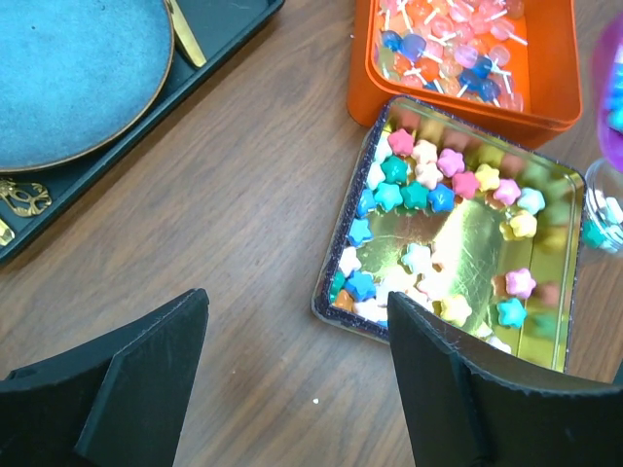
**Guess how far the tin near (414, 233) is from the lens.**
12.0 in

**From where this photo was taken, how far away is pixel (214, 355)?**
10.2 in

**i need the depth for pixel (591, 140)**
14.9 in

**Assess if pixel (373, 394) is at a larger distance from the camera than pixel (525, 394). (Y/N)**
Y

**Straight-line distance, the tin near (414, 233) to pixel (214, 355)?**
6.9 in

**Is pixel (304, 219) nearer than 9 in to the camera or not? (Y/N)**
N

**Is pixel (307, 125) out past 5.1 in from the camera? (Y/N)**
Y

